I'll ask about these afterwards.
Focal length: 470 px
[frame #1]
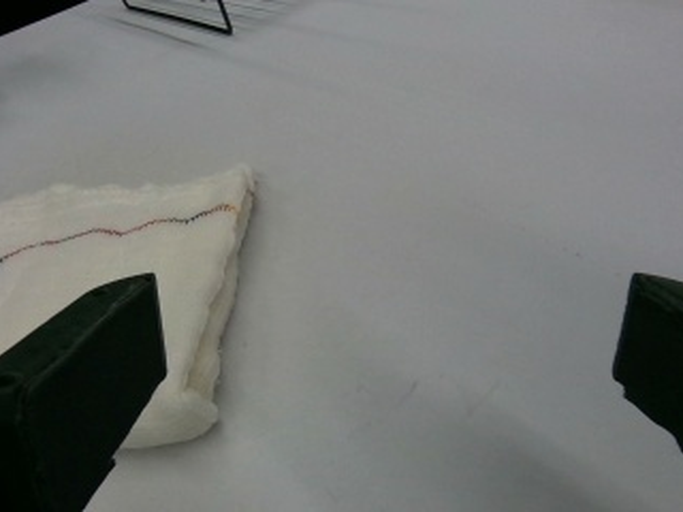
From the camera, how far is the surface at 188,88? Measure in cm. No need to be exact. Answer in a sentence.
The surface at 188,88 sits about 33 cm away.
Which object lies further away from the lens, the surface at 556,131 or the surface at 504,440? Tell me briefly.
The surface at 556,131, I'd say.
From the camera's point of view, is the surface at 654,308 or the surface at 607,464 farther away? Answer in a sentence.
The farther one is the surface at 607,464.
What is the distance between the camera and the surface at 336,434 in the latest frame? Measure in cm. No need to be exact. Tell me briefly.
Roughly 14 cm.
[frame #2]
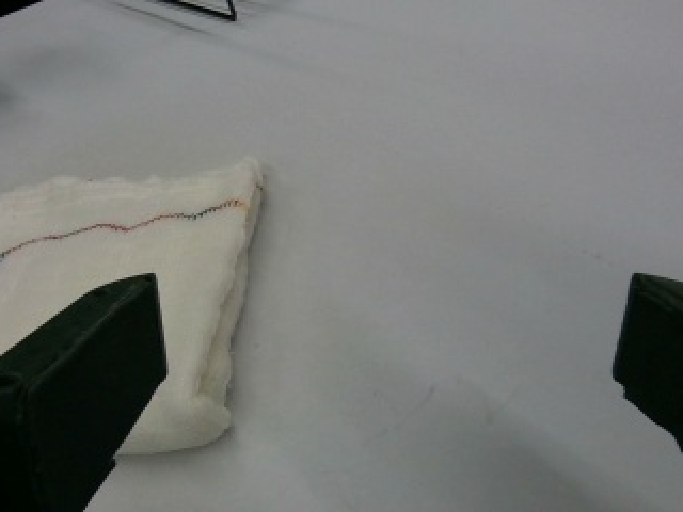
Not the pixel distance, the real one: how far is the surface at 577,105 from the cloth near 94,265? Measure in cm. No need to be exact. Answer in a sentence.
My estimate is 23 cm.
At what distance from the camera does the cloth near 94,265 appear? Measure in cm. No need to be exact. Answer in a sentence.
I'd say 18 cm.
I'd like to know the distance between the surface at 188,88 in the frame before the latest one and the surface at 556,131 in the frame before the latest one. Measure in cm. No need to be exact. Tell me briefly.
Best guess: 25 cm.
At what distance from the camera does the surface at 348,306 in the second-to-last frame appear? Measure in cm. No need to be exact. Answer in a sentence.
Its depth is about 17 cm.
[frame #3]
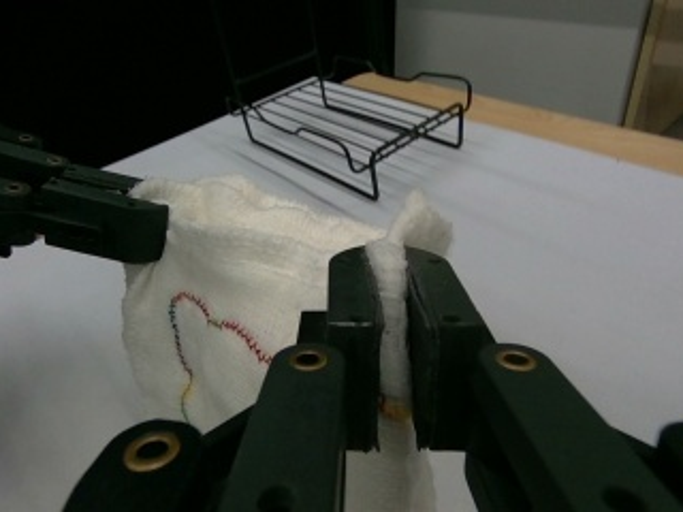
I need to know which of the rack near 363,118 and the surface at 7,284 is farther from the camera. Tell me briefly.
the rack near 363,118
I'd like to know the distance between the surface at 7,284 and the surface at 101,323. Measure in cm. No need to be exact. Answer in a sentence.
They're about 11 cm apart.
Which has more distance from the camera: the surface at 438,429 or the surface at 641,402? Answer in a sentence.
That would be the surface at 641,402.
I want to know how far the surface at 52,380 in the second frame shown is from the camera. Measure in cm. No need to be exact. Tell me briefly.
Depth: 6 cm.
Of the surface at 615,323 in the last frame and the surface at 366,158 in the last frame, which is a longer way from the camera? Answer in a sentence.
My answer is the surface at 366,158 in the last frame.
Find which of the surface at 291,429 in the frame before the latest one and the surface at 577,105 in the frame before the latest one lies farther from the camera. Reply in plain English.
The surface at 577,105 in the frame before the latest one, I'd say.
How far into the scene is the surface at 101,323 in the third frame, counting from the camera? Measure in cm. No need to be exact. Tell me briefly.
Somewhere near 31 cm.
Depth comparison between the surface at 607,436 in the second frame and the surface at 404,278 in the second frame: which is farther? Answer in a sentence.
The surface at 404,278 in the second frame is further.
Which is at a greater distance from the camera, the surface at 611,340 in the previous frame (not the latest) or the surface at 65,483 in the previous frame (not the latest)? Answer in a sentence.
The surface at 611,340 in the previous frame (not the latest) is farther.
